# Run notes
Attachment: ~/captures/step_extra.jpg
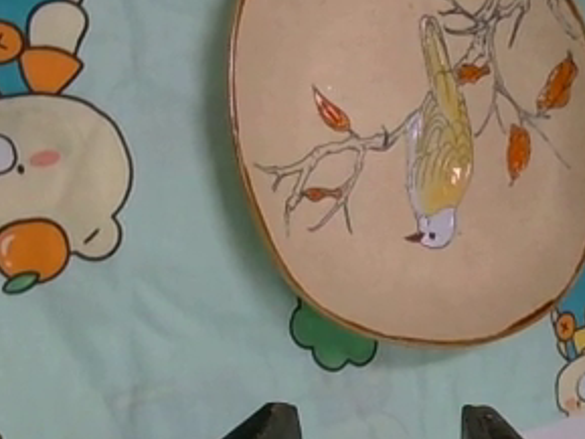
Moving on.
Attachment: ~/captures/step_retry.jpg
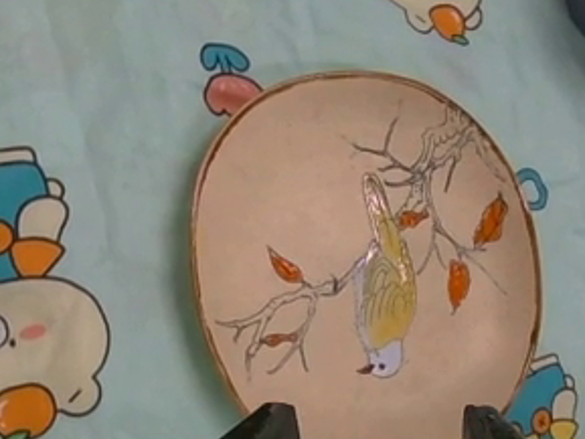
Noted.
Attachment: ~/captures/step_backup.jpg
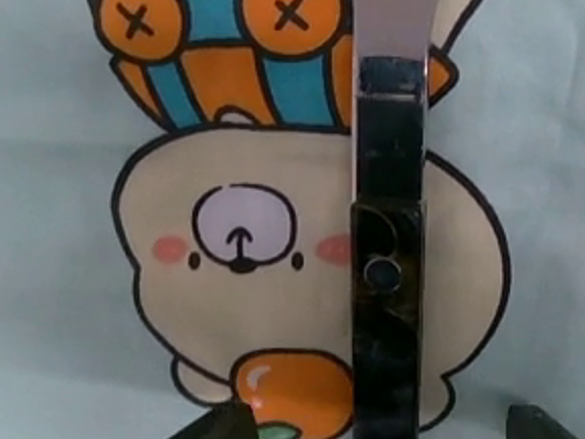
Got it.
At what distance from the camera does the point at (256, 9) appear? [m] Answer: The estimated depth of the point at (256, 9) from the camera is 0.133 m.
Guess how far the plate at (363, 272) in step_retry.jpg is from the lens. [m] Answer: The range from the camera to the plate at (363, 272) in step_retry.jpg is 0.400 m.
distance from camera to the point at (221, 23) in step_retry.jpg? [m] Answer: The point at (221, 23) in step_retry.jpg is at a depth of 0.406 m.
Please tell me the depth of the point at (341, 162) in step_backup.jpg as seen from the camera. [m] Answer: Relative to the camera, the point at (341, 162) in step_backup.jpg sits at a depth of 0.136 m.
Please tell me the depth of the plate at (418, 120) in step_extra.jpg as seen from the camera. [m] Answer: From where the picture was taken, the plate at (418, 120) in step_extra.jpg is about 0.359 m away.
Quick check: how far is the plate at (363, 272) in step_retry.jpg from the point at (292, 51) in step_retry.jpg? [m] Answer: The 3D distance between the plate at (363, 272) in step_retry.jpg and the point at (292, 51) in step_retry.jpg comes to 0.117 m.
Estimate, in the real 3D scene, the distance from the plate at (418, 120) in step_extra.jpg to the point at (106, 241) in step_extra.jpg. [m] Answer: The plate at (418, 120) in step_extra.jpg and the point at (106, 241) in step_extra.jpg sit about 0.145 m from each other.
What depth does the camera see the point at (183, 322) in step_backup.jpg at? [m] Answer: Measured from the camera, the point at (183, 322) in step_backup.jpg is 0.155 m away.
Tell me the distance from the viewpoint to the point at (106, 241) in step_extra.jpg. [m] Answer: By my estimate, the point at (106, 241) in step_extra.jpg is 0.306 m from the camera.
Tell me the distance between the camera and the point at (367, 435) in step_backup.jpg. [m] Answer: The point at (367, 435) in step_backup.jpg has a depth from the camera of 0.147 m.
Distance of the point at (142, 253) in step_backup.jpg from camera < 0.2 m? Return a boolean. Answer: True
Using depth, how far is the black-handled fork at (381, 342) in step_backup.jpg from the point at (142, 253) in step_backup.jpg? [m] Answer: The actual distance between the black-handled fork at (381, 342) in step_backup.jpg and the point at (142, 253) in step_backup.jpg is close to 0.048 m.
